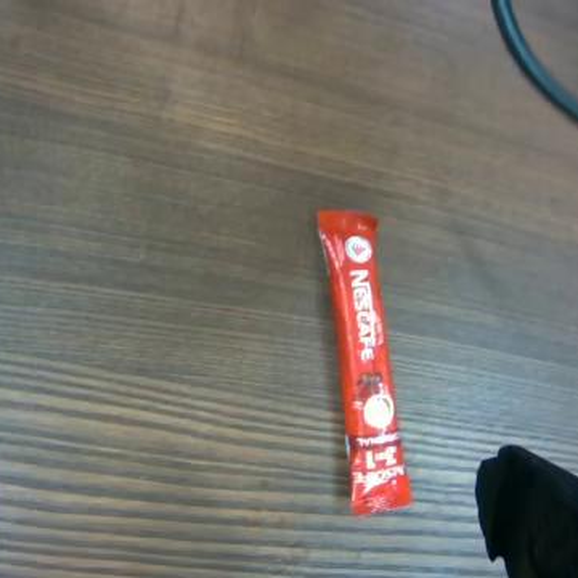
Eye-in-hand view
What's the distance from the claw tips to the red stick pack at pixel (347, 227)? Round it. 0.20 m
